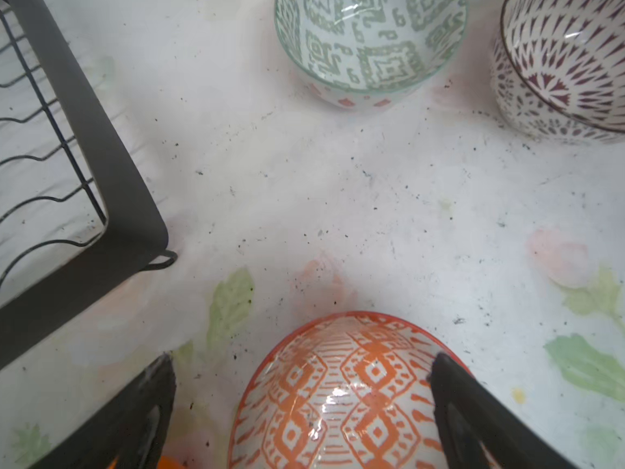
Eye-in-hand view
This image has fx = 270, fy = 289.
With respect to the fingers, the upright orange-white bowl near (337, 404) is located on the right.
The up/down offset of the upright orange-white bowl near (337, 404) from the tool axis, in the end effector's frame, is 81 mm down.
